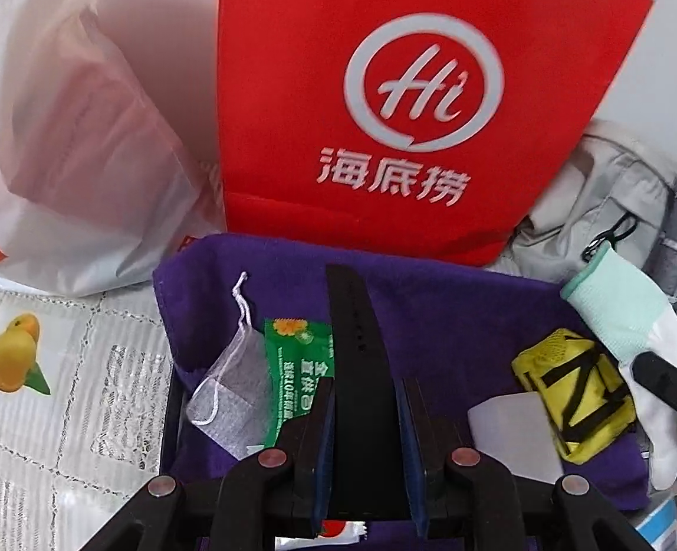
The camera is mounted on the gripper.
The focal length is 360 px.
Work out how far the point at (x=104, y=195) is from the camera's viewpoint. (in centimetres) Approx. 17 centimeters.
Work out how far the point at (x=109, y=65) is from the camera's viewpoint. (in centimetres) Approx. 15 centimeters.
Work out how far the point at (x=464, y=208) is from the camera's viewpoint. (in centimetres) Approx. 24 centimeters.
Work out how far the point at (x=141, y=62) is from the camera's viewpoint. (in centimetres) Approx. 23 centimeters.
Work out how far the point at (x=361, y=93) is from the camera's viewpoint. (in centimetres) Approx. 18 centimeters.
Work out how far the point at (x=81, y=313) is from the camera's viewpoint. (in centimetres) Approx. 22 centimeters.
In three-dimensional space, how far apart are the point at (x=361, y=93) and the point at (x=464, y=208) in centimetres? Approx. 11 centimeters.
i need the depth for the point at (x=400, y=90)
(in centimetres) Approx. 17 centimeters.
